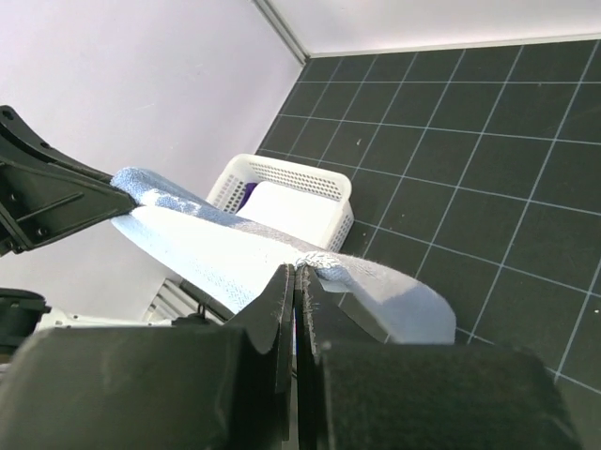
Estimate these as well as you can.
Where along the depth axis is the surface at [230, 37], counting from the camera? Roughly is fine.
The camera is 89 centimeters from the surface at [230, 37].
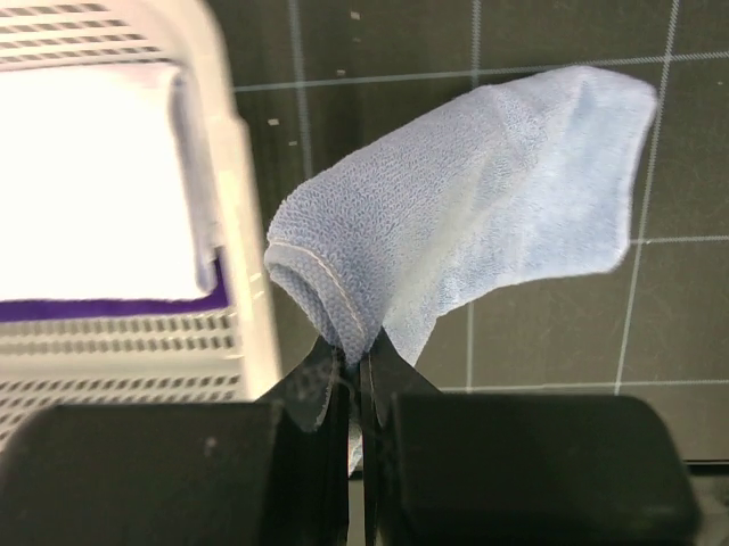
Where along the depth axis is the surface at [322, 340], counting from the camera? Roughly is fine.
The camera is 12 centimeters from the surface at [322, 340].
